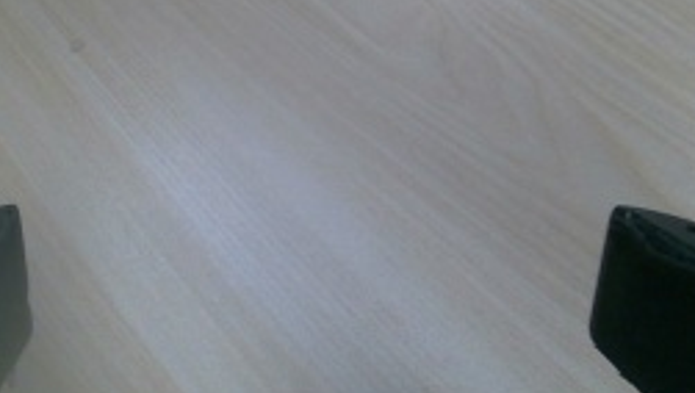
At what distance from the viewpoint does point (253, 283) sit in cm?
17.3

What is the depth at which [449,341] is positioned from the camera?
17.0 centimetres

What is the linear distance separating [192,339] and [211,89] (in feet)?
0.282

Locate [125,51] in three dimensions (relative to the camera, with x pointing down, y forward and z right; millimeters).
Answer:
(-53, 209, -80)

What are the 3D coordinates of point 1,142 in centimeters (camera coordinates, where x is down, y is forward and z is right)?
(-1.8, 18.9, -11.7)

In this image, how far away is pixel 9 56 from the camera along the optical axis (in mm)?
205

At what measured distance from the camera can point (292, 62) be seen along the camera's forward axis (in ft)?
0.689

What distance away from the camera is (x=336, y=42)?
8.46 inches

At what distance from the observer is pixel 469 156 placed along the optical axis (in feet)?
0.645

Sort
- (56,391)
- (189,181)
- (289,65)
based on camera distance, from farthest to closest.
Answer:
(289,65)
(189,181)
(56,391)

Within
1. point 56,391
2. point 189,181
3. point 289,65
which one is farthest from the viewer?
point 289,65

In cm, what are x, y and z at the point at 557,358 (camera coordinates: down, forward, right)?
(4.3, 17.0, 5.5)

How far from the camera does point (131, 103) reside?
19.9cm

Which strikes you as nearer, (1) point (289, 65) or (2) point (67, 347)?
(2) point (67, 347)

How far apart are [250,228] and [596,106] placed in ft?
0.389

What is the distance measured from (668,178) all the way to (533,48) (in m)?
0.060

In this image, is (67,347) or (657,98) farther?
(657,98)

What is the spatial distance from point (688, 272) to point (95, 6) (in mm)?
209

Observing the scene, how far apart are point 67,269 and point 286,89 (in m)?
0.092

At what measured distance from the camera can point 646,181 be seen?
19.6cm

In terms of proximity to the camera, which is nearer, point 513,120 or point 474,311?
point 474,311

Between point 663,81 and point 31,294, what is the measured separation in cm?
21.1

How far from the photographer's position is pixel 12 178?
18.3 centimetres
